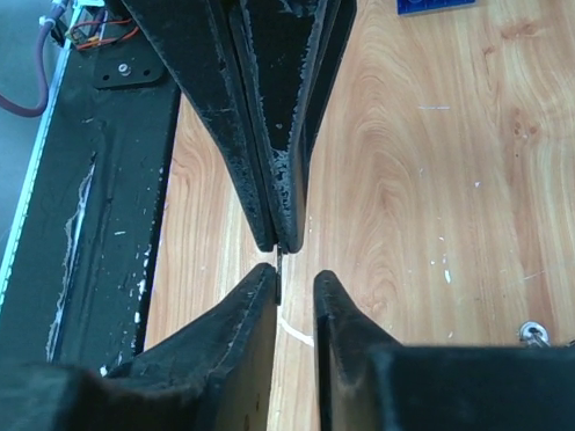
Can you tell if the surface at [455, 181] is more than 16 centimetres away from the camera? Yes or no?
yes
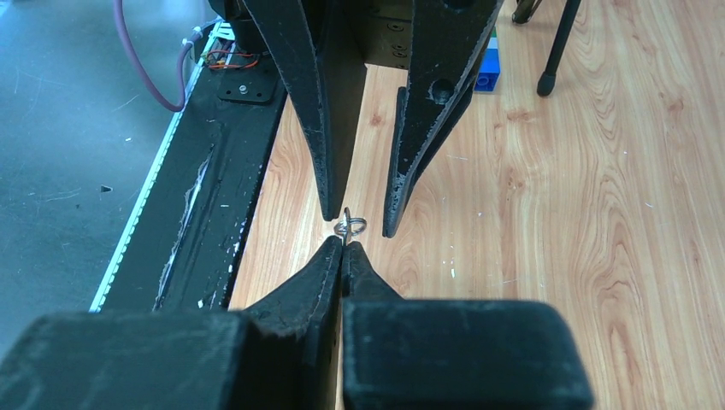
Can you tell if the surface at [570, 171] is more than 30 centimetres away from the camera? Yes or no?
yes
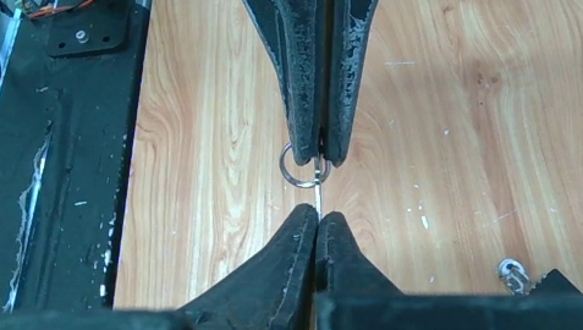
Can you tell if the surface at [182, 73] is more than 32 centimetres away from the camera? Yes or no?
yes
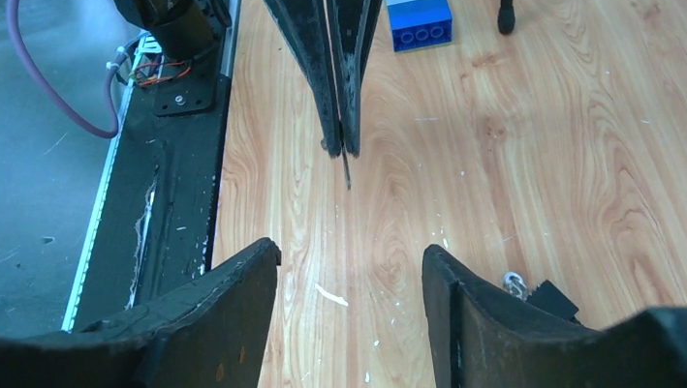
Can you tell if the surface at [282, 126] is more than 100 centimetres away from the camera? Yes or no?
no
